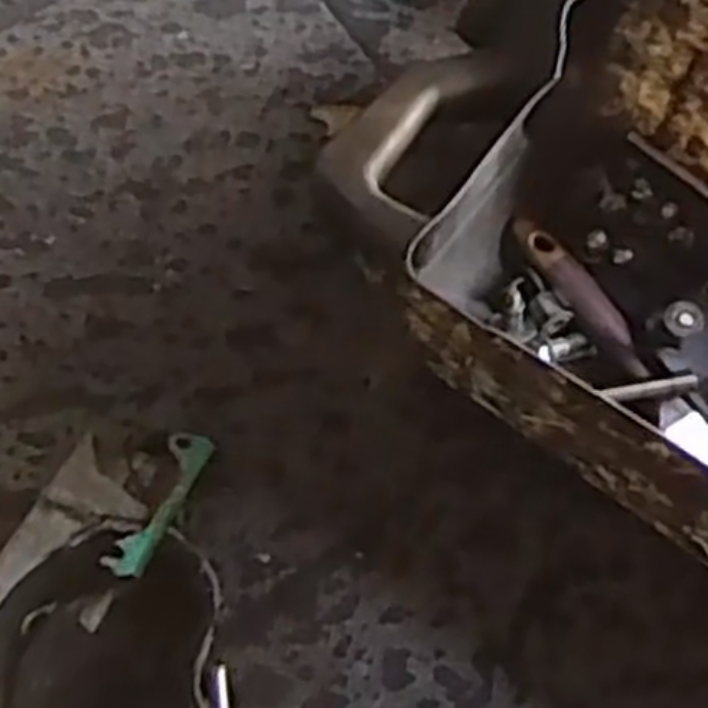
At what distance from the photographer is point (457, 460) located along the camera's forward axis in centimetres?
48.0

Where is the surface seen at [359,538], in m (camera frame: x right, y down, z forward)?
(0.002, 0.077, 0.471)

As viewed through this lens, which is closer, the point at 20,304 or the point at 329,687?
the point at 329,687

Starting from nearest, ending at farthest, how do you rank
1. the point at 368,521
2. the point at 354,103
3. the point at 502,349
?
the point at 502,349, the point at 368,521, the point at 354,103

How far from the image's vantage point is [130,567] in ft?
1.43

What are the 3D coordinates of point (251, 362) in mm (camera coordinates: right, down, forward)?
(-45, 4, 491)

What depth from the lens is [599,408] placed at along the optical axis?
41.0 centimetres

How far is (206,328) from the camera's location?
49.6 cm

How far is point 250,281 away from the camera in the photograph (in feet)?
1.65

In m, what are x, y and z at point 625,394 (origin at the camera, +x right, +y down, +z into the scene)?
(0.112, 0.017, 0.470)

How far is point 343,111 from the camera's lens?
21.06 inches

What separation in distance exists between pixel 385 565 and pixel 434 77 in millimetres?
202

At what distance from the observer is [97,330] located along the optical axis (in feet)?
1.62

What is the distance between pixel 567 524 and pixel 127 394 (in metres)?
0.20

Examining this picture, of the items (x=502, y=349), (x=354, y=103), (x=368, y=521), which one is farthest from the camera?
(x=354, y=103)

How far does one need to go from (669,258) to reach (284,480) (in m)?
0.20

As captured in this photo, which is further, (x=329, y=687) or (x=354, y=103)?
(x=354, y=103)

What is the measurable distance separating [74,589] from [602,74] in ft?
1.08

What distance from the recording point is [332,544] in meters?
0.47

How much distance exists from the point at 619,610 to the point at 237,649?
6.20 inches

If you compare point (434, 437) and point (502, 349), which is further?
point (434, 437)

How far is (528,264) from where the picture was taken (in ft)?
1.64

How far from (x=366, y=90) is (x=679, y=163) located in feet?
0.50
